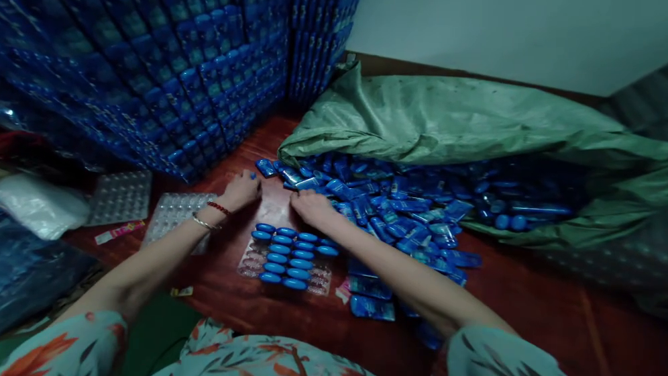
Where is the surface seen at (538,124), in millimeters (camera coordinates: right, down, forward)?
(374, -165, 521)

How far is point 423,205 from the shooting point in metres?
0.514

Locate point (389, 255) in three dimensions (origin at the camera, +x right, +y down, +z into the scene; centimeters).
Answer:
(7.2, 12.5, 33.7)

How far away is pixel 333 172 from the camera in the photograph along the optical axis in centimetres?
51.3

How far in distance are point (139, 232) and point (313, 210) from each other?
1.227ft

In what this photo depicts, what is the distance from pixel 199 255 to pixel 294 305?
8.36 inches

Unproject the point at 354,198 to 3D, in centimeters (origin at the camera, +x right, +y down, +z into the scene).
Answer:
(3.9, 2.9, 50.2)

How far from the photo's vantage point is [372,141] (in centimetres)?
42.1

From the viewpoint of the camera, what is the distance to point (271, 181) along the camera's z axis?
0.518 meters

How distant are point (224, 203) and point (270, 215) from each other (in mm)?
134

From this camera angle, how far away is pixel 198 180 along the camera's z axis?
1.478 ft

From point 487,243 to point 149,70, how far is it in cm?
76.9

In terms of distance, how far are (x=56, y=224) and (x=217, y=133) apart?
15.94 inches

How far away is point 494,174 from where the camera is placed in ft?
1.782

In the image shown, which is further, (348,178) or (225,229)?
(348,178)

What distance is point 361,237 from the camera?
35.9 centimetres

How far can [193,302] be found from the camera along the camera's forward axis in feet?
1.093

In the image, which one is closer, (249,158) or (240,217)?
(240,217)

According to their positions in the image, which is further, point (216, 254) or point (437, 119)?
point (437, 119)

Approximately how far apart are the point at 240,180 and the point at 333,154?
0.247m

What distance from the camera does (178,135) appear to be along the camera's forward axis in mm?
325
